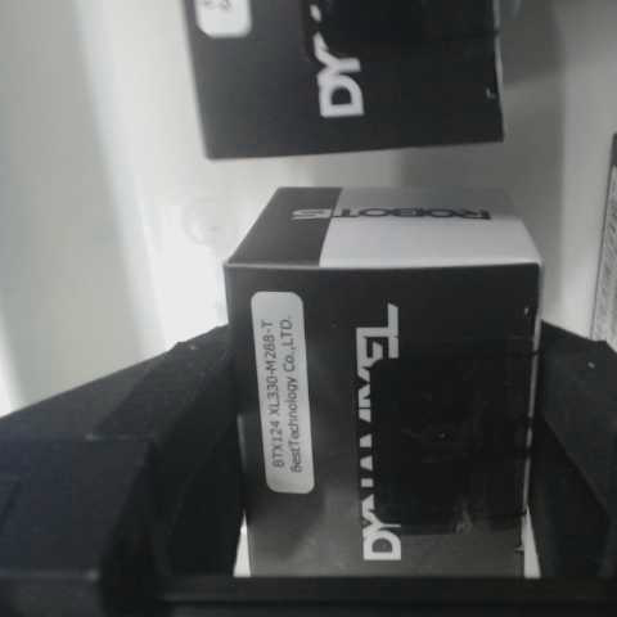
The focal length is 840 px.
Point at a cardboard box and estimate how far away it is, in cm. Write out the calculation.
Location: (278, 93)
Edges: (195, 79), (498, 69)
Size in pixels = √((498 - 195)² + (79 - 69)²) = 303 px
Real size ≈ 4.5 cm
Distance from the camera = focal length × real size / size in pixels = 840 × 4.5 / 303 = 12.5 cm
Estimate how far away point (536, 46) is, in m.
0.171
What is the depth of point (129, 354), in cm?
20.4
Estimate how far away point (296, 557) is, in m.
0.139
